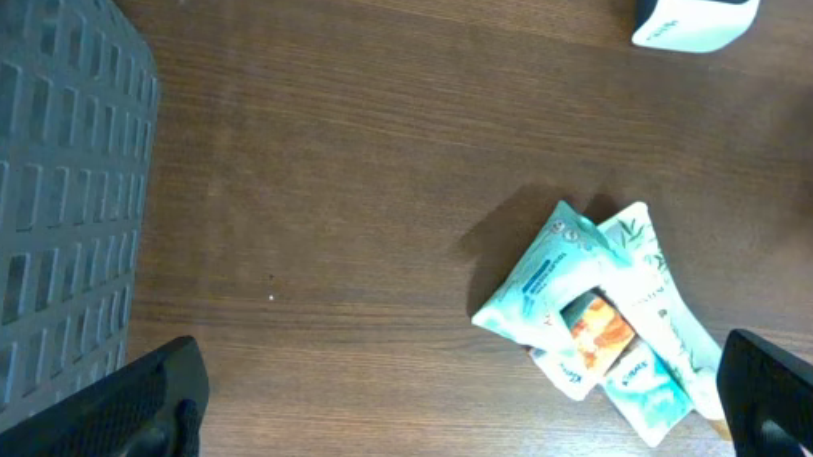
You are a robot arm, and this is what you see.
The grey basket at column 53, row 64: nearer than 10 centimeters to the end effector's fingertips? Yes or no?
No
